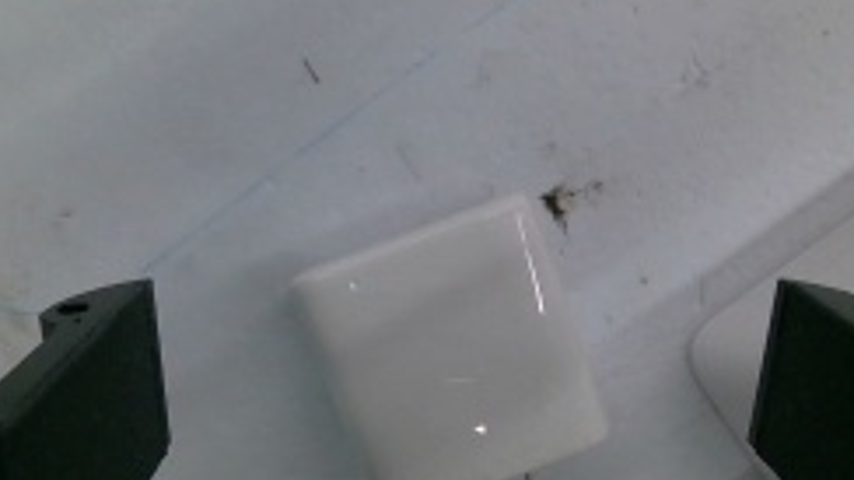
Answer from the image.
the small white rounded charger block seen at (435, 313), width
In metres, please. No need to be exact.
Roughly 0.05 metres
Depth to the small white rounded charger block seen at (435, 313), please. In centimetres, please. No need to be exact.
Roughly 14 centimetres
